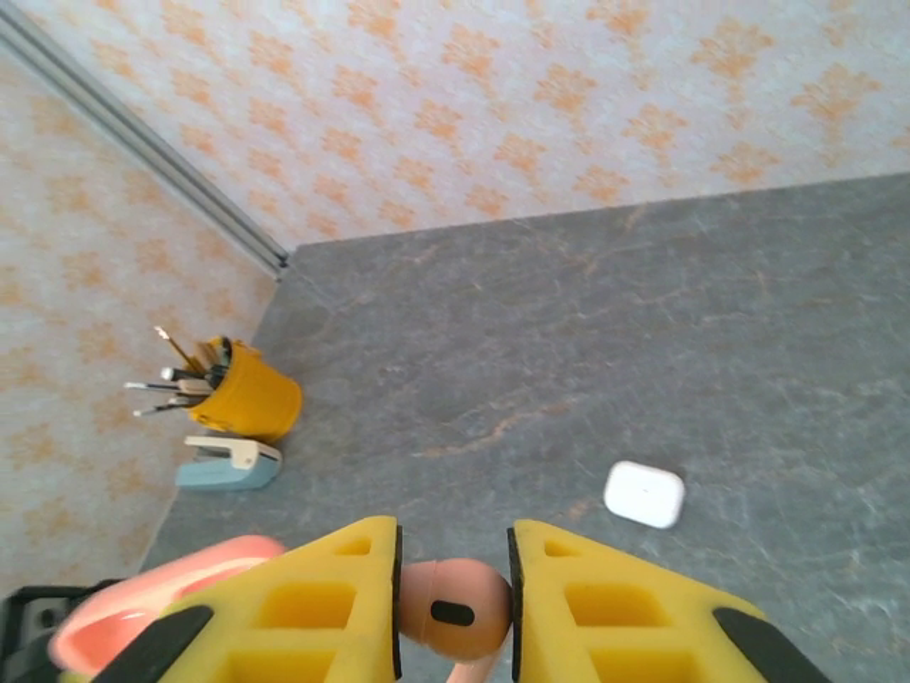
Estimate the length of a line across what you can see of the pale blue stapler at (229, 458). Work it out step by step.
Physical size ≈ 6.0 cm
Endpoints: (227, 489), (231, 438)
Size in the image = √((231 - 227)² + (489 - 438)²) = 51 px
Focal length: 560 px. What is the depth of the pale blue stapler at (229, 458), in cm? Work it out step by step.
Distance = focal length × physical size / size in the image = 560 × 6.0 / 51 = 65.9 cm
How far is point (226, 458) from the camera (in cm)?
68.6
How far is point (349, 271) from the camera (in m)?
0.81
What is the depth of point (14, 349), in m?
0.65
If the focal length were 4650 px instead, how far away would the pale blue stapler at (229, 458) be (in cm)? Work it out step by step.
Distance = focal length × physical size / size in the image = 4650 × 6.0 / 51 = 547.1 cm
